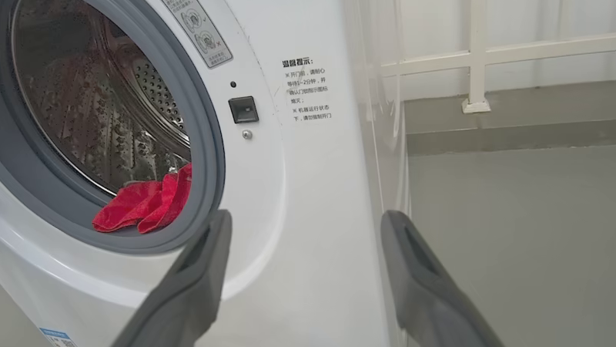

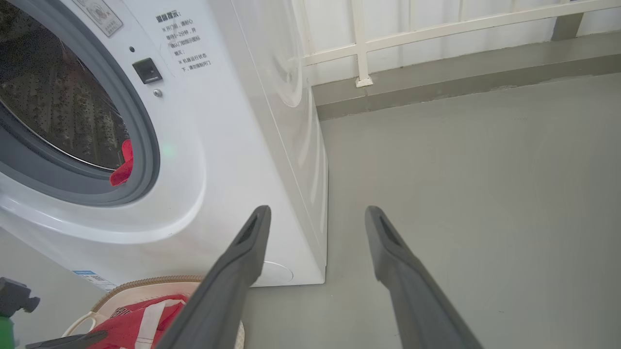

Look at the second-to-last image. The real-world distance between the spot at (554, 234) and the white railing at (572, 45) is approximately 18.8 in.
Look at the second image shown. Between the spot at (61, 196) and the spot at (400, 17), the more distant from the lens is the spot at (400, 17).
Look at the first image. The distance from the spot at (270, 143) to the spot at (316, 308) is 7.1 in.
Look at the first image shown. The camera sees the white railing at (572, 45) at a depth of 35.0 in.
